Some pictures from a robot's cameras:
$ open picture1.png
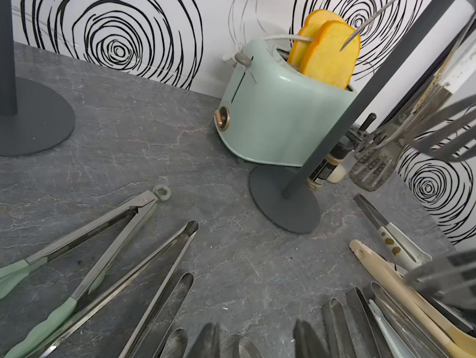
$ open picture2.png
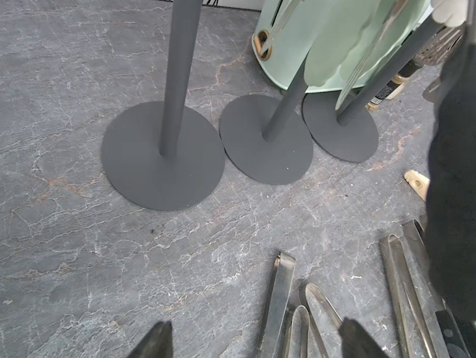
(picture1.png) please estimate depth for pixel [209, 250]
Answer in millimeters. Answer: 360 mm
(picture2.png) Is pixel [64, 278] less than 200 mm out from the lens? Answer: no
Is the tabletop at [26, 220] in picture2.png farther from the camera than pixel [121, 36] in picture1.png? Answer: no
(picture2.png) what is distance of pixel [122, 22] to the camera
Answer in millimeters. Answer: 416 mm
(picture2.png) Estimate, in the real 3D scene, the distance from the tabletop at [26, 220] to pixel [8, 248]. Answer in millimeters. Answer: 26 mm
